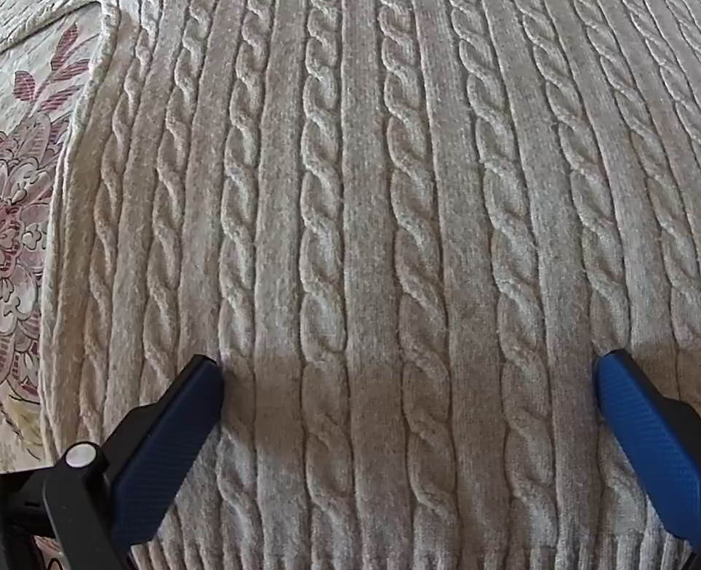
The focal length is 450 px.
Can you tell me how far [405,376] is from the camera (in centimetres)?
10.3

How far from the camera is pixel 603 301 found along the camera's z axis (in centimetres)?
10.1

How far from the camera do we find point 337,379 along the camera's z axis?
0.103 metres

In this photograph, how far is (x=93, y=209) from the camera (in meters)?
0.126

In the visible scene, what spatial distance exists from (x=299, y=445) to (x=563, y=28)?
162mm

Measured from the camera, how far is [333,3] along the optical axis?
14.3 centimetres

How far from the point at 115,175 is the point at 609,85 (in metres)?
0.167

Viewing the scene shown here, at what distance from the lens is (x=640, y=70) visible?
12.2cm

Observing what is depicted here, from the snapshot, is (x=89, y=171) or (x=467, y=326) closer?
(x=467, y=326)

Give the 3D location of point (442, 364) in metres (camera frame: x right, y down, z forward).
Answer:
(0.021, 0.019, 0.102)

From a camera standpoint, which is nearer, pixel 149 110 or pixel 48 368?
pixel 48 368

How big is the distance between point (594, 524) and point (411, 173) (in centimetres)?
10.4

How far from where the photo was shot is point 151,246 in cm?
12.0

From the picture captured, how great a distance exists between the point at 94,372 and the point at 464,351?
0.100 m

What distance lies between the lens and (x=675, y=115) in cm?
11.4

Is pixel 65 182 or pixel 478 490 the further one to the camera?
pixel 65 182

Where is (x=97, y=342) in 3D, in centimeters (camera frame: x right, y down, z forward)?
(-7.3, 1.8, 11.2)
